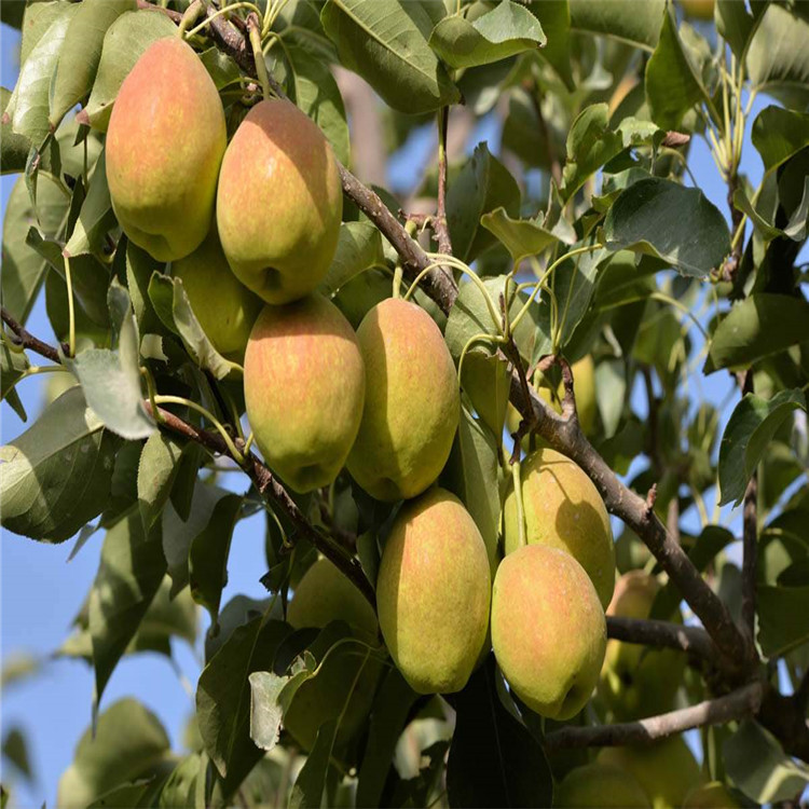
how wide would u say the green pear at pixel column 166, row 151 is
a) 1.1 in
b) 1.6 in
b)
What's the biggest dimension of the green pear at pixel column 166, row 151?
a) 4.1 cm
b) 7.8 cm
b)
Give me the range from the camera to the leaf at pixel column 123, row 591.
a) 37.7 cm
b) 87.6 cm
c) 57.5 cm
b)
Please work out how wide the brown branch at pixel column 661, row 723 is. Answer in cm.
1.0 cm.
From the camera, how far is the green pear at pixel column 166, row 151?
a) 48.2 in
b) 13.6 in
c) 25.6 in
c)
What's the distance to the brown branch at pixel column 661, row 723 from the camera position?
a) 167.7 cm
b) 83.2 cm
b)
